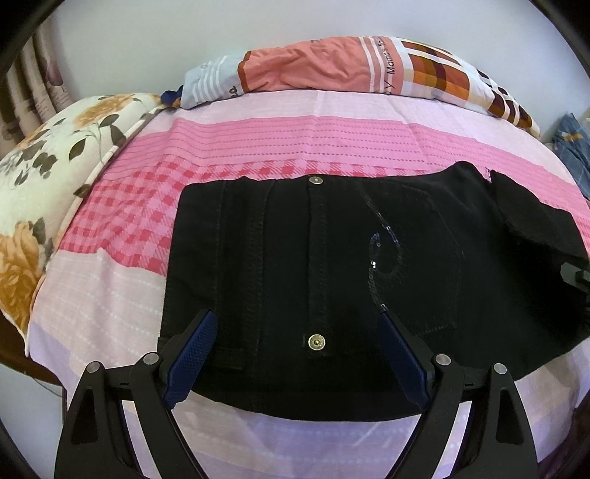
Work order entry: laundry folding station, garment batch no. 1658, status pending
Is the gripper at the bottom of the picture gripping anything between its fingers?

No, its fingers are open with nothing gripped between them, though they are right over the dark cloth.

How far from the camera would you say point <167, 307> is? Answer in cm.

12.4 cm

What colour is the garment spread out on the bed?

The garment is black.

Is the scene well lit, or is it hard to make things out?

Well lit and clear

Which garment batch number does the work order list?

The work order lists garment batch no. 1658.

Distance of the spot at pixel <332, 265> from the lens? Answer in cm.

13.9 cm

